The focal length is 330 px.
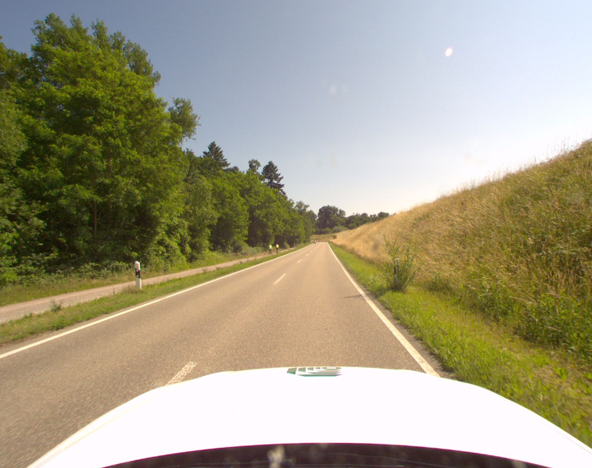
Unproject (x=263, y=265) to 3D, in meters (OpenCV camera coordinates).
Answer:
(-2.14, 2.09, 22.41)

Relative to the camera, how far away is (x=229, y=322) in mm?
6472

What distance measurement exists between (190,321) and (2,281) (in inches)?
422

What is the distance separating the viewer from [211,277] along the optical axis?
1470 cm

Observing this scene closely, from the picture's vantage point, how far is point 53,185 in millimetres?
14798

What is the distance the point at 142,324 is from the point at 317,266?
13853 mm

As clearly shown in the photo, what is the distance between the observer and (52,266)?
1575 centimetres

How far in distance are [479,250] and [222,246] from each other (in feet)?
120

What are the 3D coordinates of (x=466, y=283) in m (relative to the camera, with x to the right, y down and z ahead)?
(4.12, 1.19, 7.85)

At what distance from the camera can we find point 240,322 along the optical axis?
6513 millimetres

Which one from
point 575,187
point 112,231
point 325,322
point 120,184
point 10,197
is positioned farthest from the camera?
point 112,231

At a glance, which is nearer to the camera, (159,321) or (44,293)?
(159,321)

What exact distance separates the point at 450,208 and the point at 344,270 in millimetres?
7371

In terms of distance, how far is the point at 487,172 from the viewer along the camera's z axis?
59.4ft

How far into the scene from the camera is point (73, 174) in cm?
1994

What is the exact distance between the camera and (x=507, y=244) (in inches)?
339

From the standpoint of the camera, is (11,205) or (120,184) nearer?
(11,205)

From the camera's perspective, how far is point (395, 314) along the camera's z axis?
21.3 feet

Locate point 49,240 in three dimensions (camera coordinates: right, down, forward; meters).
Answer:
(-11.37, 0.29, 15.99)

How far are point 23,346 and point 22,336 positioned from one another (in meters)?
0.51

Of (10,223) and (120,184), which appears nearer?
(10,223)

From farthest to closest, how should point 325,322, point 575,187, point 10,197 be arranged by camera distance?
1. point 10,197
2. point 575,187
3. point 325,322

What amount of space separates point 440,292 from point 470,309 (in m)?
2.16
